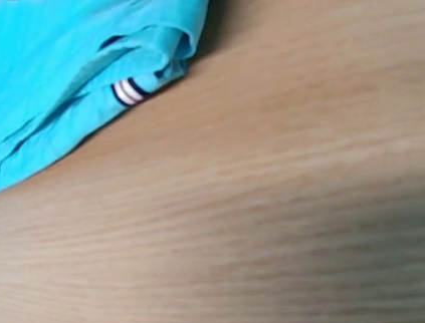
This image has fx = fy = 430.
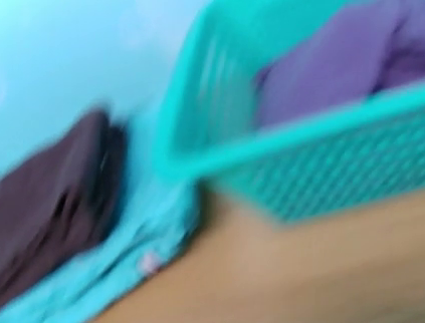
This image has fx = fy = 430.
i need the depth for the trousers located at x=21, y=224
about 36.8cm

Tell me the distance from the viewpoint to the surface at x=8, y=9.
about 50.0cm

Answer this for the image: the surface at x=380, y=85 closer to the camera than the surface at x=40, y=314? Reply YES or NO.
YES

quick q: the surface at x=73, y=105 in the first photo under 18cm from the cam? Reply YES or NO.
NO

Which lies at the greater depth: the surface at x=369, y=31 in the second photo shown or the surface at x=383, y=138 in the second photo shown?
the surface at x=369, y=31 in the second photo shown

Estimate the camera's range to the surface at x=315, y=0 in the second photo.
about 38.3cm

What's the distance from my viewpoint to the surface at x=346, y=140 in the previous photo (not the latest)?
about 15.7cm

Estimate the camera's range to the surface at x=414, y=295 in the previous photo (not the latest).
about 12.1cm

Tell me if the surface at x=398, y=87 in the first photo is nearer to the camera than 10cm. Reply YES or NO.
NO

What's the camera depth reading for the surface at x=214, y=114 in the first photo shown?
about 20.2cm

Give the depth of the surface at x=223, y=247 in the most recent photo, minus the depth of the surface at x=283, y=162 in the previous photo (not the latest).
14.4cm

